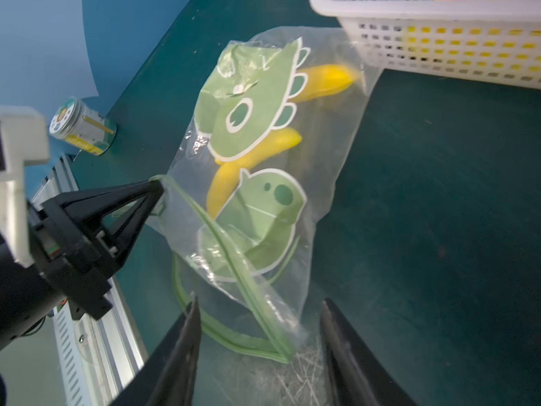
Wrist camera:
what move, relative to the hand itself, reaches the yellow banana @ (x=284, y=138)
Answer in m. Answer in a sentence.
Relative to the jaws and in their own frame, the yellow banana @ (x=284, y=138) is 0.029 m right, 0.025 m up and 0.171 m forward.

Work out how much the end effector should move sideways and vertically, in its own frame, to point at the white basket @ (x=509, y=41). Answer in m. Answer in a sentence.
The in-plane displacement from the gripper axis to the white basket @ (x=509, y=41) amounts to 0.186 m right and 0.102 m up.

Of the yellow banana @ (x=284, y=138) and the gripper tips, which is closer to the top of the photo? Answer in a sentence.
The yellow banana @ (x=284, y=138) is closer to the top edge than the gripper tips.

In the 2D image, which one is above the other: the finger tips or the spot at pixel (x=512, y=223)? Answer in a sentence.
In the 2D image, the spot at pixel (x=512, y=223) is above the finger tips.

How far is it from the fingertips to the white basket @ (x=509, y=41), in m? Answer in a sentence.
The gap between the jaw tips and the white basket @ (x=509, y=41) is about 0.252 m.

